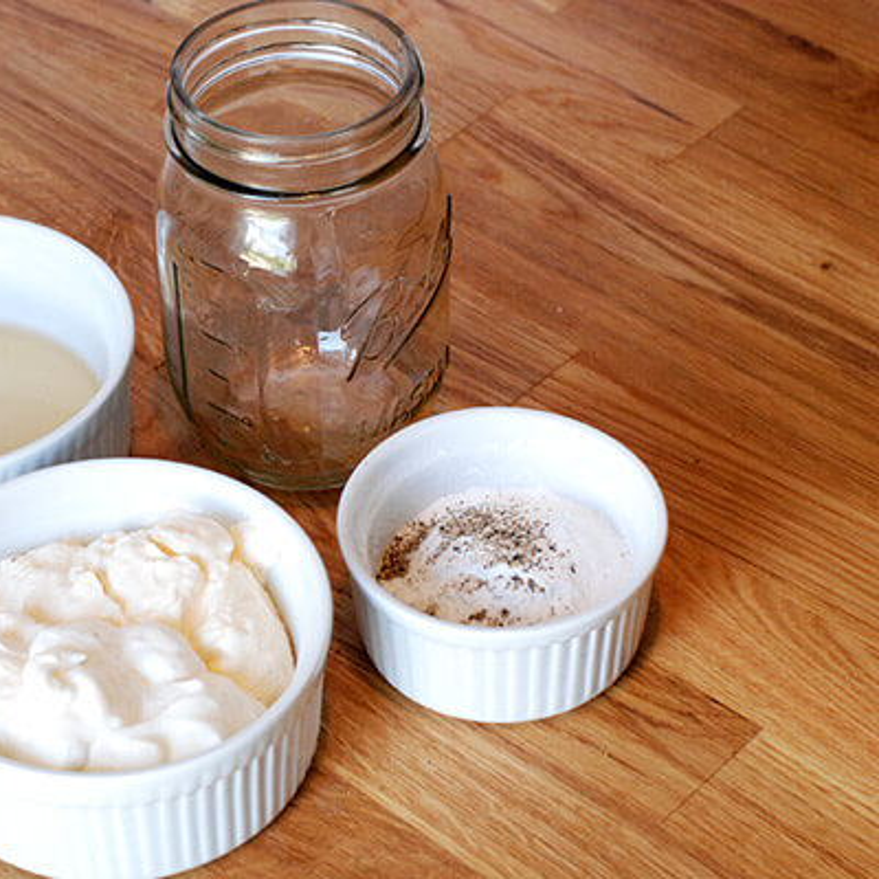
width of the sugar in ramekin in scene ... 3.1 in.
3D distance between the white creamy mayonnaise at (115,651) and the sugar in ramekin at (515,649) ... 3.9 in.
